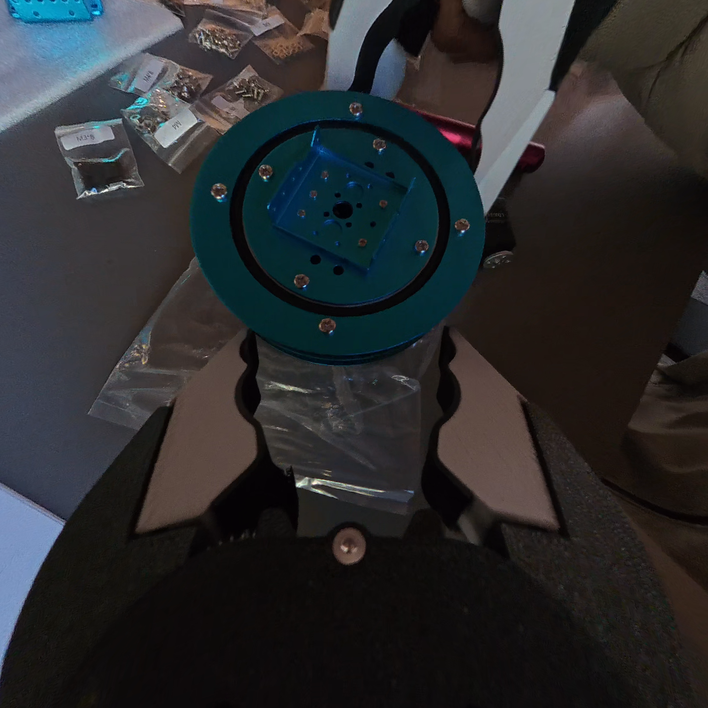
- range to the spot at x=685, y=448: 9.4 in
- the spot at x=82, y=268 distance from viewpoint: 7.0 in
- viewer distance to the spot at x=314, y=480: 6.6 in
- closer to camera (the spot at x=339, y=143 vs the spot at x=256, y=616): the spot at x=256, y=616
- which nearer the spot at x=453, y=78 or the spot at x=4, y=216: the spot at x=4, y=216
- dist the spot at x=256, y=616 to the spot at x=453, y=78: 14.8 in
